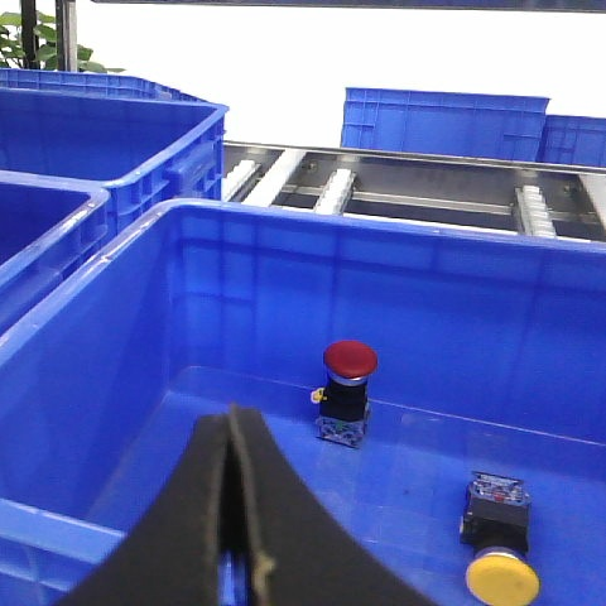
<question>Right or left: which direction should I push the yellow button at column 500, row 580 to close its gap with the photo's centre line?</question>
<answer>left</answer>
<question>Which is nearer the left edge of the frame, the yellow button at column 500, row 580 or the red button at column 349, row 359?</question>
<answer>the red button</answer>
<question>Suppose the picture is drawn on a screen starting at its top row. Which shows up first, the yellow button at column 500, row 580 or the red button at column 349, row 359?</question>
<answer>the red button</answer>
